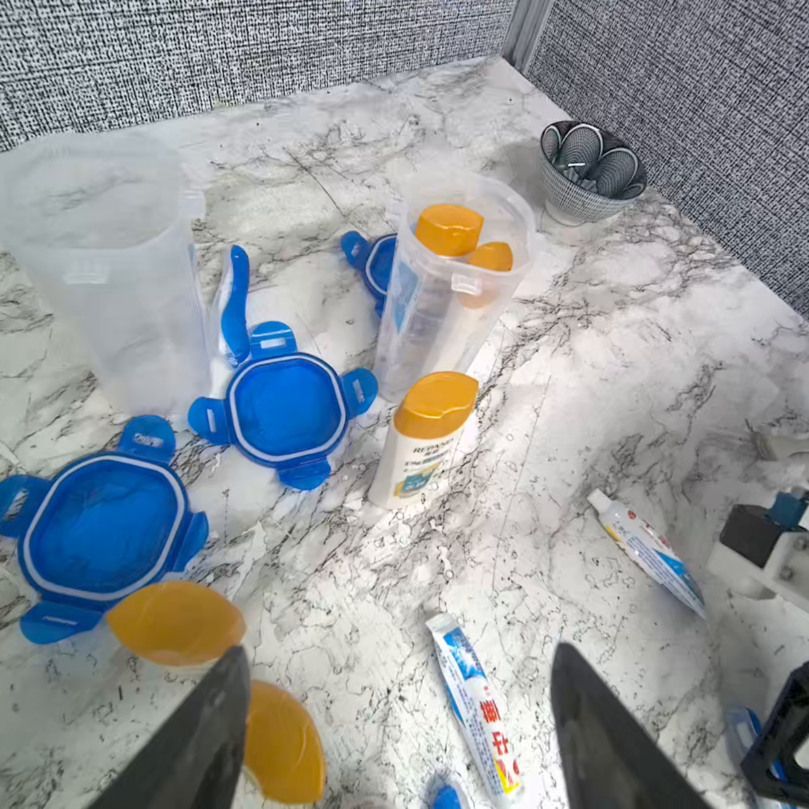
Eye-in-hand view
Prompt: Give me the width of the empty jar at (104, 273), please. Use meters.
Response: 0.075 m, roughly.

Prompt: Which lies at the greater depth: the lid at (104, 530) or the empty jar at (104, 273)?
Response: It would be the lid.

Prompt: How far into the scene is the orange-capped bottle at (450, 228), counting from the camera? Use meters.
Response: Roughly 0.265 m.

